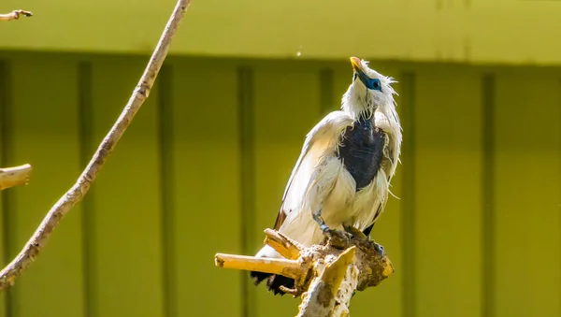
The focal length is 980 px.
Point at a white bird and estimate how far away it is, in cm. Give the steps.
Location: (342, 169)
Edge pixels: (275, 293), (391, 78)
Span in the image = sqrt((391 - 275)**2 + (293 - 78)**2) = 244 px
Physical span ~ 23.0 cm
Distance = focal length * physical span / span in the image = 980 * 23.0 / 244 = 92.4 cm
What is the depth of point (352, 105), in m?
0.933
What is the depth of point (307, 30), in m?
1.072
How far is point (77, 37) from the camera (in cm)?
101.8
